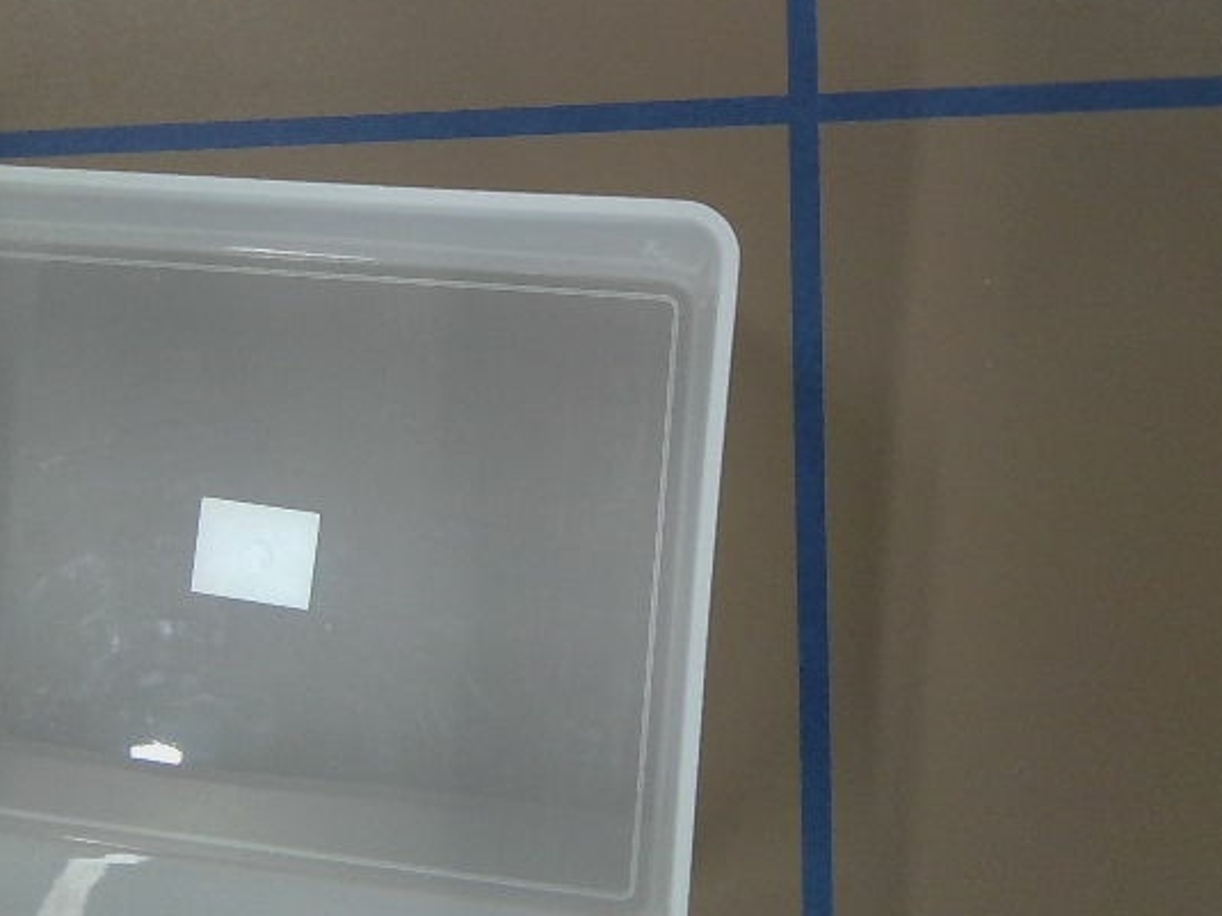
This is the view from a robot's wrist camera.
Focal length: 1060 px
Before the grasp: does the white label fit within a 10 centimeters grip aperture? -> Yes
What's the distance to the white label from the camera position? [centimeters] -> 38.7 centimeters
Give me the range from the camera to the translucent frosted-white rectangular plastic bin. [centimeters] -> 38.6 centimeters
